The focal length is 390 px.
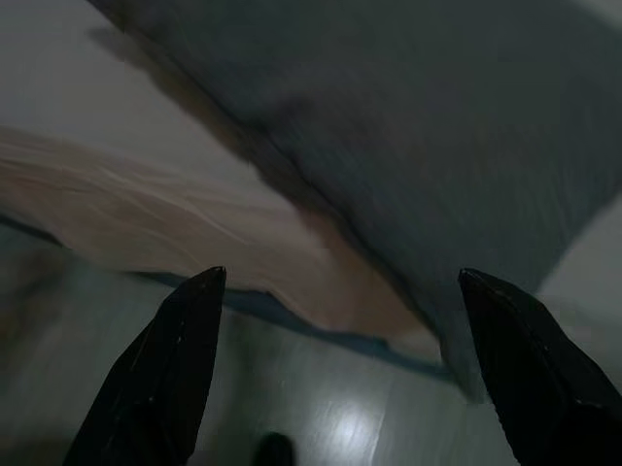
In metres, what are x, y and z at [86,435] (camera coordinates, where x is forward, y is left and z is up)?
(0.063, 0.036, -0.033)

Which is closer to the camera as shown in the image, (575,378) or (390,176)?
(575,378)

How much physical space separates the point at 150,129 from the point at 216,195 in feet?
0.250

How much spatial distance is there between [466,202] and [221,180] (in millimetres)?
171

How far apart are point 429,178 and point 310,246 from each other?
0.359 ft

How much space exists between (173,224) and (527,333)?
10.88 inches

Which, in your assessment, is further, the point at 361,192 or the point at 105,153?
the point at 105,153

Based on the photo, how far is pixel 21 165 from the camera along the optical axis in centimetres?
30.8

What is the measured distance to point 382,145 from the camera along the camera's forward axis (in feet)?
0.649

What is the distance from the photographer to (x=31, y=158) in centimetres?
30.5

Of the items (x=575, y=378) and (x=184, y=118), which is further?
(x=184, y=118)

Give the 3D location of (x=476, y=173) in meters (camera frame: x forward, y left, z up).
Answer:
(0.197, -0.083, 0.028)

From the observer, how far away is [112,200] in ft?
1.014

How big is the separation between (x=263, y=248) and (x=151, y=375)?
8.91 inches

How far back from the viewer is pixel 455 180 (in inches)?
7.69

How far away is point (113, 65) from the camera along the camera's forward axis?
31.9 cm

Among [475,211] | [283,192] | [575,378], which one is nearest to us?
[575,378]

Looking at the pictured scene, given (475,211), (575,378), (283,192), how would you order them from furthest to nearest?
1. (283,192)
2. (475,211)
3. (575,378)

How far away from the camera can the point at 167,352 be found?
0.074 meters

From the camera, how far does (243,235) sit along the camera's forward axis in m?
0.294

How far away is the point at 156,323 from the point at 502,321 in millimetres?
75

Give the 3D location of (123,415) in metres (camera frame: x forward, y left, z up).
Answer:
(0.064, 0.031, -0.030)

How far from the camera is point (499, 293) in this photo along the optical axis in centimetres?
9.2
